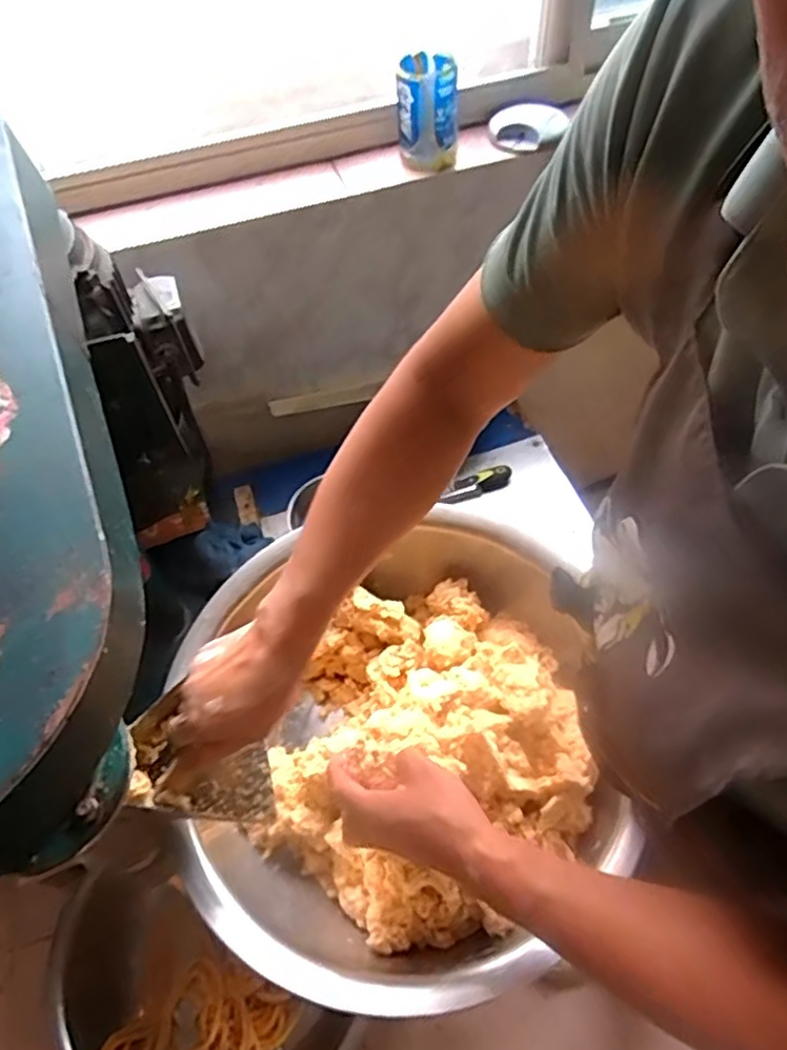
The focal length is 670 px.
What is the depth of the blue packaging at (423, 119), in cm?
98.4
